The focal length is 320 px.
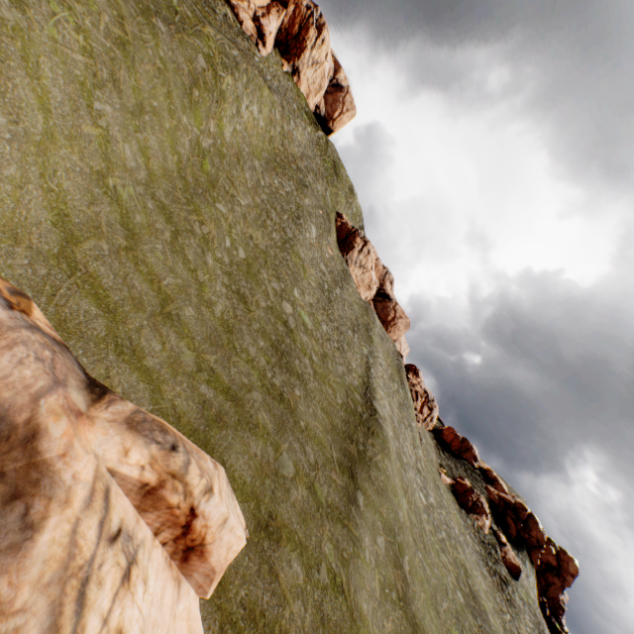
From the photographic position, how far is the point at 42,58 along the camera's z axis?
35.7 feet

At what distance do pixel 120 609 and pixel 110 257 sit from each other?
11180 millimetres

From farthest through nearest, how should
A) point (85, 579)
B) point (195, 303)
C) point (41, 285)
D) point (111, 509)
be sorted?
1. point (195, 303)
2. point (41, 285)
3. point (111, 509)
4. point (85, 579)

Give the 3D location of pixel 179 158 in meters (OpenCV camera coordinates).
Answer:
(-8.57, -9.93, 19.80)

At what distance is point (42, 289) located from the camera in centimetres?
961

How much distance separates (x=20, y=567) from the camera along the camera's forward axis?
180 inches

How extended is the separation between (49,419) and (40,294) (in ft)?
18.0

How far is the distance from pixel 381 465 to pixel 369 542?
6.29 meters

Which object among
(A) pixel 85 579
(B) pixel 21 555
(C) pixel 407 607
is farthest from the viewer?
(C) pixel 407 607

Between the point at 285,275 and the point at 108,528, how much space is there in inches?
922

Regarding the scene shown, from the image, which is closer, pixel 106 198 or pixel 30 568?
pixel 30 568

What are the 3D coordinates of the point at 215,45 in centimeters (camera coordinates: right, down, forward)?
(-811, -2173, 2533)

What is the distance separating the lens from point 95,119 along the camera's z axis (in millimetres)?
13203

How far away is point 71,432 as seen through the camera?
629cm

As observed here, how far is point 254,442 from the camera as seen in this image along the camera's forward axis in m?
14.8

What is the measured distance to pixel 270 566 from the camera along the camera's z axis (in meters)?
11.8

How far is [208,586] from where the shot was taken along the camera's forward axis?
30.5 ft

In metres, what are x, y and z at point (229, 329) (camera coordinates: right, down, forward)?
(-5.01, 0.71, 18.12)

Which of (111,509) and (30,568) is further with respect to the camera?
(111,509)

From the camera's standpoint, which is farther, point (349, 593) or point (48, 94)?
point (349, 593)

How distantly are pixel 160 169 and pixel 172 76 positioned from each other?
7.04 metres

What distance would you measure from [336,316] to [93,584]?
103 feet

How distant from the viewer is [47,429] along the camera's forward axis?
5.86 metres
